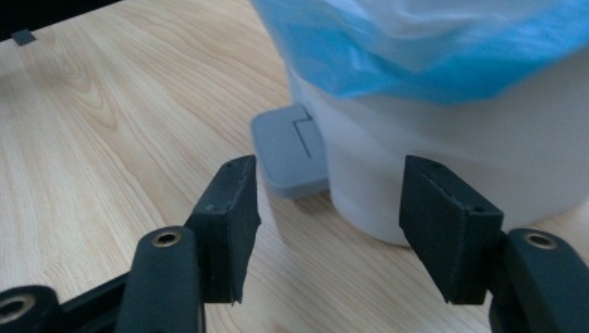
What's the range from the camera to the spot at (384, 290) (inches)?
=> 6.3 inches.
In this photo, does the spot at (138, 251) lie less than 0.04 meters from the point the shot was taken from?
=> Nope.
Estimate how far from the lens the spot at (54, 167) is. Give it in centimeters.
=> 24.9 centimeters.
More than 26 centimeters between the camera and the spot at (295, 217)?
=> Nope.
